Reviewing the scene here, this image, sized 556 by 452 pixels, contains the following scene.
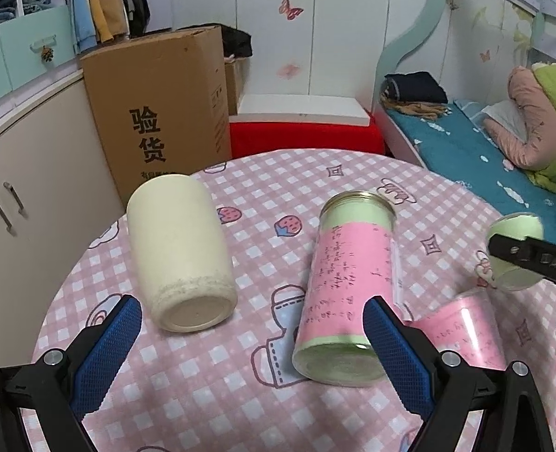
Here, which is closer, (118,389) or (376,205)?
(118,389)

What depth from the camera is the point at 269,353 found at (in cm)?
19.3

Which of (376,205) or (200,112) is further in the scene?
(200,112)

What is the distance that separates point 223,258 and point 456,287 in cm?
21.7

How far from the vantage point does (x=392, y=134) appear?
124.9 cm

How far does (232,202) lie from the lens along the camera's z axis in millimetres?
313

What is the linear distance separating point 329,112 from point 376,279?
127.8cm

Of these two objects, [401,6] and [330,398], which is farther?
[401,6]

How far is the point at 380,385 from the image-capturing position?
0.174 meters

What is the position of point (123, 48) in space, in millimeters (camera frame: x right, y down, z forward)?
(-458, -543, 650)

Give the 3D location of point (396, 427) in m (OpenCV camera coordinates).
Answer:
(0.086, 0.139, 0.149)

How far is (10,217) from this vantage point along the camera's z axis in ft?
1.632

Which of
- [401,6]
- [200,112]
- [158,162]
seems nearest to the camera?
[200,112]

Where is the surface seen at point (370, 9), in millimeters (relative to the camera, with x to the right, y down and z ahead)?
(512, -1109, 1109)

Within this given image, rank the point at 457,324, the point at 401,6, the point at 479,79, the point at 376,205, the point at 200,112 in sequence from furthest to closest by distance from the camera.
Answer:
the point at 479,79
the point at 401,6
the point at 200,112
the point at 376,205
the point at 457,324

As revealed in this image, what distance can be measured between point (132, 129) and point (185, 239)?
0.883 m

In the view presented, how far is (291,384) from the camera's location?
0.177m

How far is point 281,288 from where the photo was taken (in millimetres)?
235

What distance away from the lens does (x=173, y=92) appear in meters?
0.779

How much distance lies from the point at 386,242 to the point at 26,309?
0.885 metres

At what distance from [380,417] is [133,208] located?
0.240 metres

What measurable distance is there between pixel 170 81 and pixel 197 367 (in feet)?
2.728

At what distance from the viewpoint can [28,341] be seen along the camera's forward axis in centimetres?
53.2
